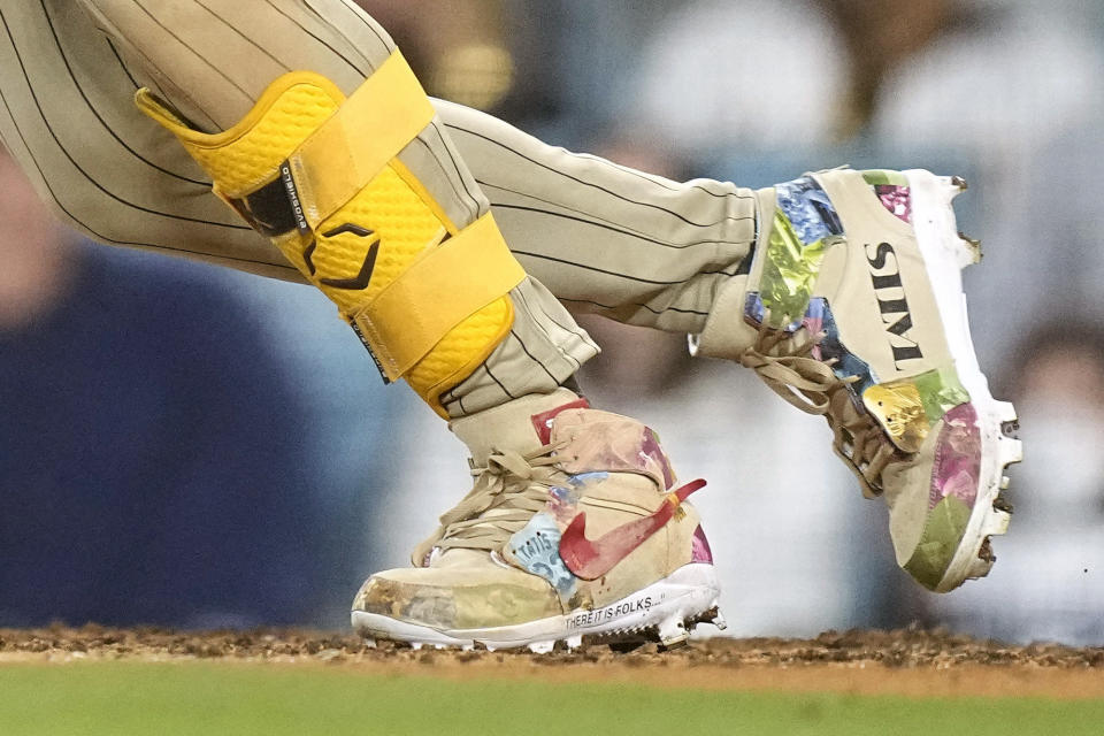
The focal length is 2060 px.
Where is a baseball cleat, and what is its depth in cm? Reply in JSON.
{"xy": [881, 352], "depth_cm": 154.4}
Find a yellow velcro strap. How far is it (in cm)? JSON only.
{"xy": [359, 139], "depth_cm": 130.2}
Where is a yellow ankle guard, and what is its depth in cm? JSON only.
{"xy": [365, 220], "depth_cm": 130.7}
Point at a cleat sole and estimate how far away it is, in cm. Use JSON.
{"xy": [967, 370], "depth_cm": 153.7}
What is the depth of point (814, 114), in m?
1.945
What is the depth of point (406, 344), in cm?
133.4
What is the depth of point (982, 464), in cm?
149.7
